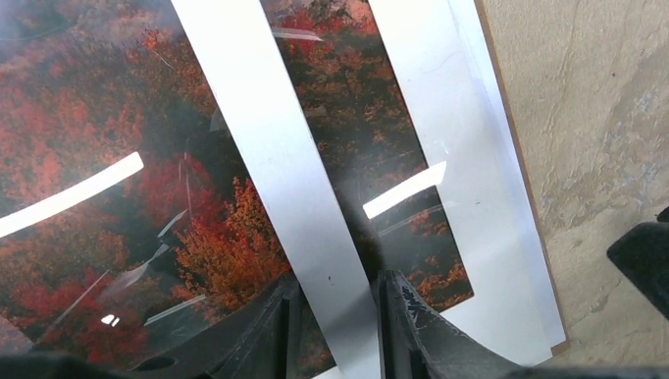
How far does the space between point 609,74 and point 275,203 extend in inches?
5.39

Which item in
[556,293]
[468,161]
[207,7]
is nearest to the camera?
[207,7]

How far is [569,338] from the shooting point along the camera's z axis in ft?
0.609

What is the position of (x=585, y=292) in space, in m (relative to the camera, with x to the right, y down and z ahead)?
(0.114, 0.047, 0.181)

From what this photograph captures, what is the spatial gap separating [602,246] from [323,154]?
13.1 cm

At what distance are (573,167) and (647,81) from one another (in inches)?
1.76

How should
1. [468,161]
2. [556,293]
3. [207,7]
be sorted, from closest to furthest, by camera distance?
[207,7], [468,161], [556,293]

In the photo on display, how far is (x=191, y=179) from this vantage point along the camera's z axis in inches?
5.62

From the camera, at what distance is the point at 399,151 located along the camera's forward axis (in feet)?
0.495

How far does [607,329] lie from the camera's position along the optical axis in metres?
0.189

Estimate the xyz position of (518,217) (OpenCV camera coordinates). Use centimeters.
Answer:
(7.4, 1.1, 16.5)

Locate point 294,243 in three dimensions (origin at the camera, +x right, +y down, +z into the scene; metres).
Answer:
(-0.014, 0.019, 0.148)

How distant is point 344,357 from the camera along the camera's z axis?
0.160 meters

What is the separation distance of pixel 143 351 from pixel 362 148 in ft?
0.353

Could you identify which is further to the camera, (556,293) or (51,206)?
(556,293)

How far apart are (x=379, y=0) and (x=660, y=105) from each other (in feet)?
0.411

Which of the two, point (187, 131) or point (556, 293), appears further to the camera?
point (556, 293)

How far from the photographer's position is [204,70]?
0.442 feet

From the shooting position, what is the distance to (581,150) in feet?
0.536

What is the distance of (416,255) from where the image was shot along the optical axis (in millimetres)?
162

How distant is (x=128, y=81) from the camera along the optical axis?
5.24 inches
